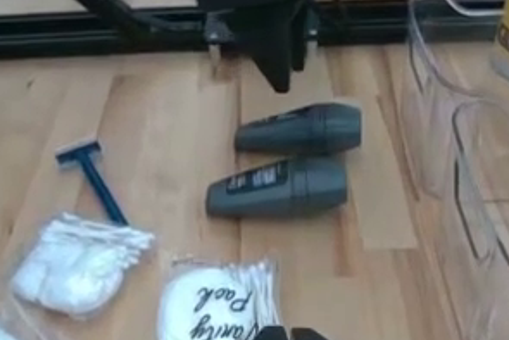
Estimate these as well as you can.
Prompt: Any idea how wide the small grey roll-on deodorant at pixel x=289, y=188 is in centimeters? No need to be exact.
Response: 4

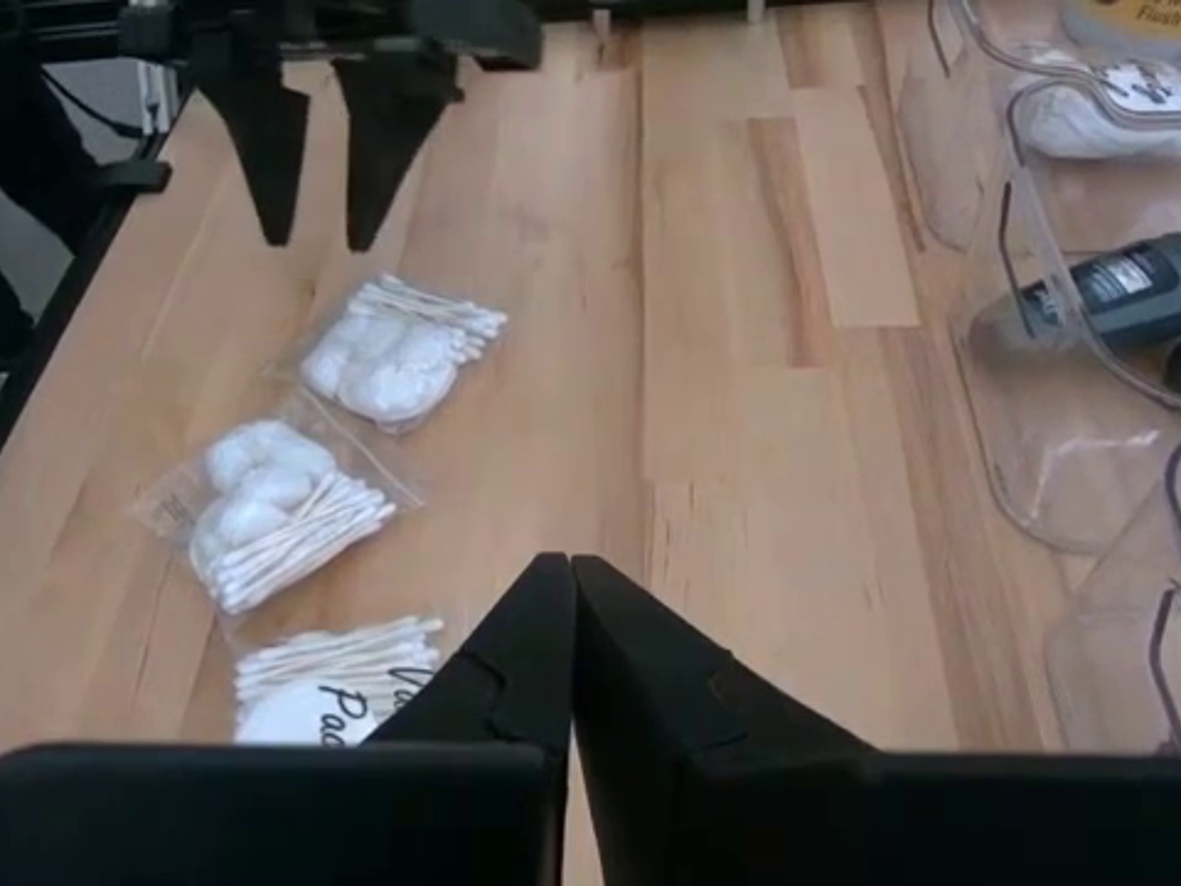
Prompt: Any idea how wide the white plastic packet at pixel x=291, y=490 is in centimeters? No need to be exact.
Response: 10

